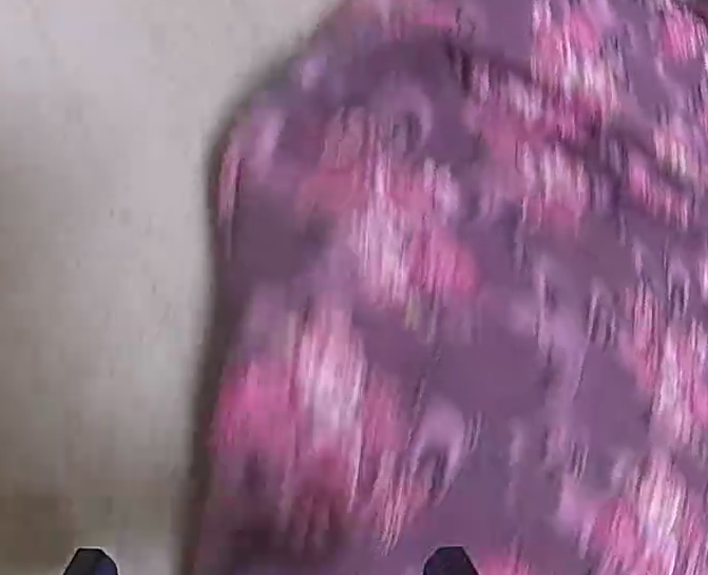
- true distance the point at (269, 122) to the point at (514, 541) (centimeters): 13.8
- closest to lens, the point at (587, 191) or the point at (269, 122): point at (269, 122)
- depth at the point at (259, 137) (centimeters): 17.8
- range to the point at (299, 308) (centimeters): 16.0
